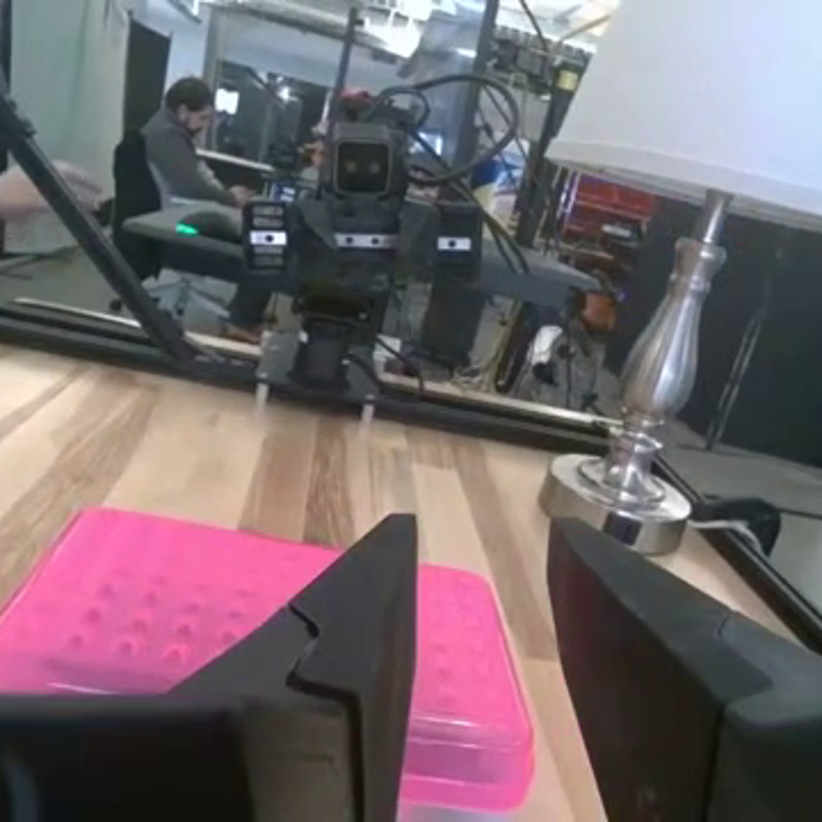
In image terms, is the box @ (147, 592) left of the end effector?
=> Yes
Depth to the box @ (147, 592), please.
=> Approximately 305 millimeters
